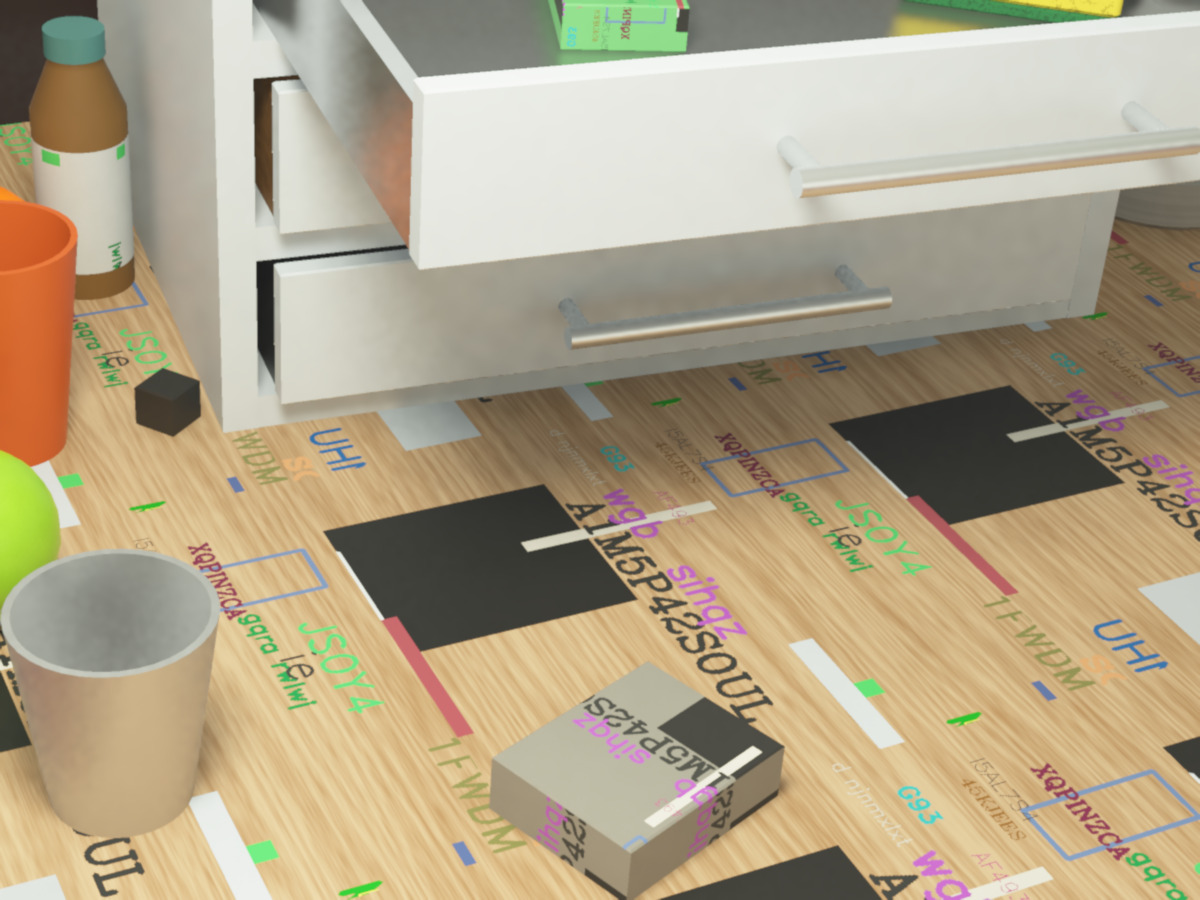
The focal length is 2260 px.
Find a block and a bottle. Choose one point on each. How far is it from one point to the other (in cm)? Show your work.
Block: pixel (167, 402), depth: about 105.1 cm
Bottle: pixel (84, 153), depth: about 112.1 cm
Gap across the image: about 13.6 cm
Depth gap = 112.1 - 105.1 = 7.0 cm
Distance = sqrt(gap across the image^2 + depth gap^2) = sqrt(13.6^2 + 7.0^2) = 15.3 cm
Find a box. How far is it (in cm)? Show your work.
Location: (635, 780)
Edge pixels: (541, 843), (726, 711)
Span in pixels = sqrt((726 - 541)^2 + (843 - 711)^2) = 227 px
Real span: about 9.1 cm
Distance = focal length * real span / span in pixels = 2260 * 9.1 / 227 = 90.6 cm
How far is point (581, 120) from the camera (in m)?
0.794
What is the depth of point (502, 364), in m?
1.090
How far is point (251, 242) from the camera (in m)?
1.020
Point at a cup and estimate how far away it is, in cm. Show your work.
Location: (119, 720)
Edge pixels: (93, 551), (168, 823)
Span in pixels = sqrt((168 - 93)^2 + (823 - 551)^2) = 282 px
Real span: about 10.4 cm
Distance = focal length * real span / span in pixels = 2260 * 10.4 / 282 = 83.3 cm
